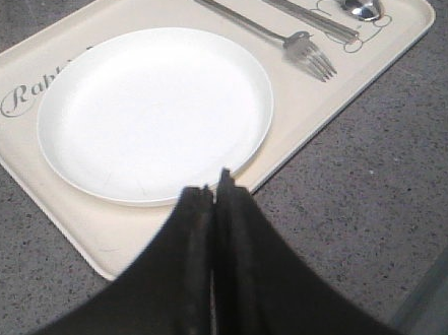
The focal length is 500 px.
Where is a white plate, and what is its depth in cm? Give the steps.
Location: (161, 108)
Edge pixels: (48, 161), (262, 68)
Size in pixels = √((262 − 48)² + (161 − 68)²) = 233 px
Actual size ≈ 18.2 cm
Distance from the camera = focal length × actual size ÷ size in pixels = 500 × 18.2 ÷ 233 = 39.1 cm
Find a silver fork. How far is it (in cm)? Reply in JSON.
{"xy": [303, 54], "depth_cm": 44.5}
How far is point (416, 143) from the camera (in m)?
0.375
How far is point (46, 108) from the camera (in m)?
0.396
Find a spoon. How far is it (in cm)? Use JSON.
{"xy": [360, 3], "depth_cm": 48.3}
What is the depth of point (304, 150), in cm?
37.7
